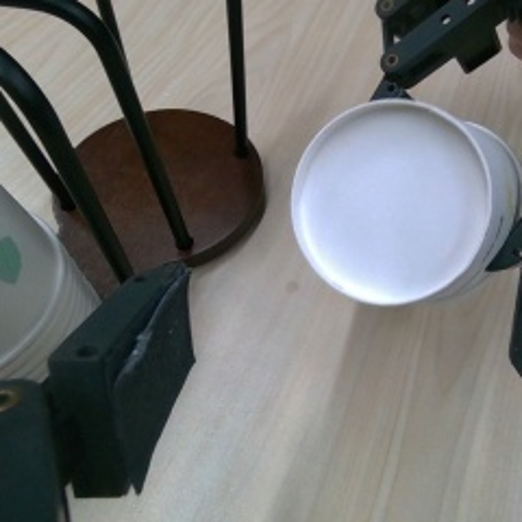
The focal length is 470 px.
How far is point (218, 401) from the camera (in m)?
0.194
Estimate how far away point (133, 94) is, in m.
0.149
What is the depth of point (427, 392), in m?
0.199
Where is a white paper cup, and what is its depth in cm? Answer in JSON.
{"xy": [407, 196], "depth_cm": 12.1}
